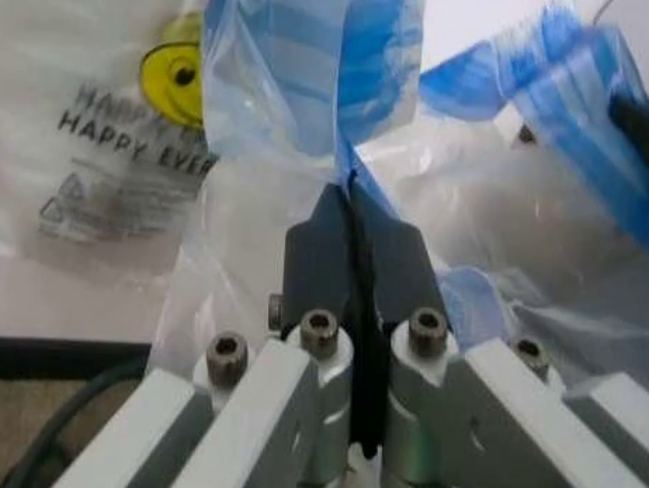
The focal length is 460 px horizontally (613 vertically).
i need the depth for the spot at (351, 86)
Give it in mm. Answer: 151 millimetres
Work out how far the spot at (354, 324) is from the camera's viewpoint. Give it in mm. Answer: 98 millimetres
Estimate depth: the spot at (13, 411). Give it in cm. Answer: 51.1 centimetres
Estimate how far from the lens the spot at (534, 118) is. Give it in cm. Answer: 21.9 centimetres
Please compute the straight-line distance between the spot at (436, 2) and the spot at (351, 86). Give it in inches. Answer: 15.9 inches
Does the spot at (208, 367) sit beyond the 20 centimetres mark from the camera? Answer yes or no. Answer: no
